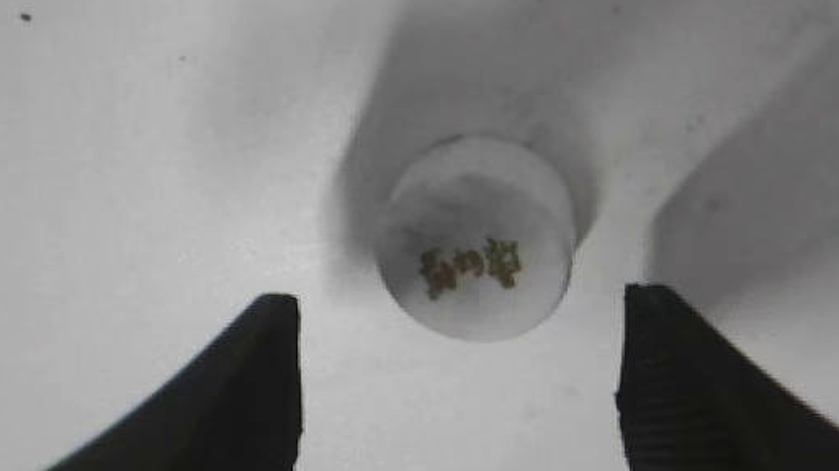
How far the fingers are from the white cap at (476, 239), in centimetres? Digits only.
2

